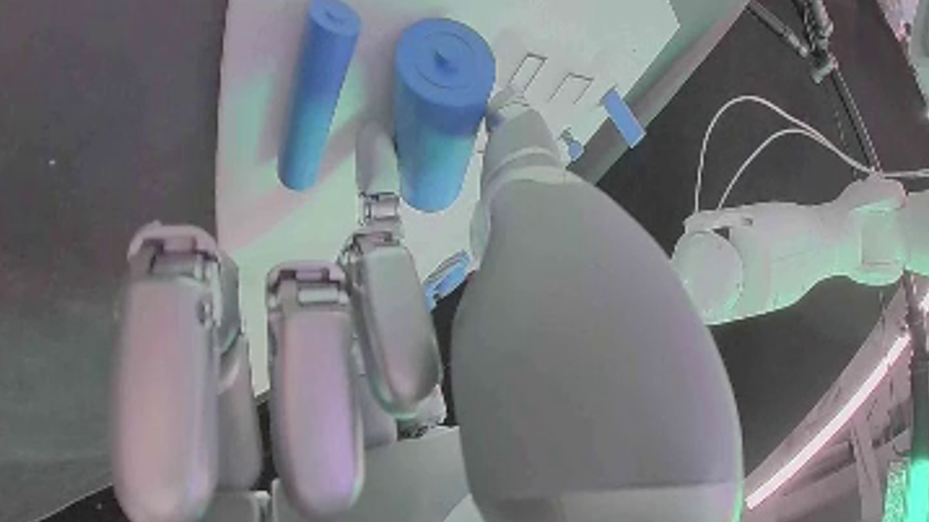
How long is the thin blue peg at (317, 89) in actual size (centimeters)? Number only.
4.8
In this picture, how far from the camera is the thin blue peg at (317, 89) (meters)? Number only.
0.083
